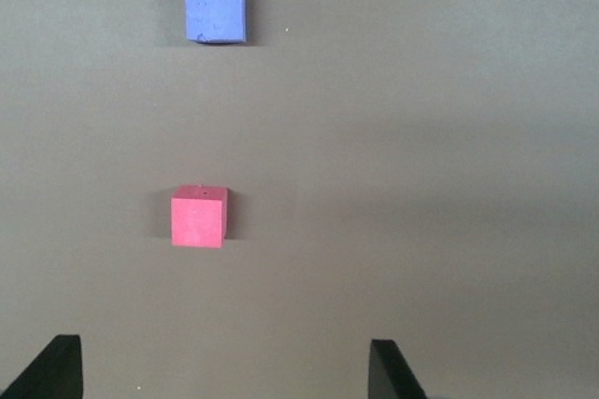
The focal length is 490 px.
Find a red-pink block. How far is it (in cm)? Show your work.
Position in the image: (200, 217)
Edges: (197, 247), (201, 186)
Span in pixels = √((201 - 197)² + (247 - 186)²) = 61 px
Actual span ≈ 7.7 cm
Distance from the camera = focal length × actual span / span in pixels = 490 × 7.7 / 61 = 61.9 cm
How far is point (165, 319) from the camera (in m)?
0.670
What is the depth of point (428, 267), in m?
0.639
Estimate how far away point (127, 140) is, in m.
0.613
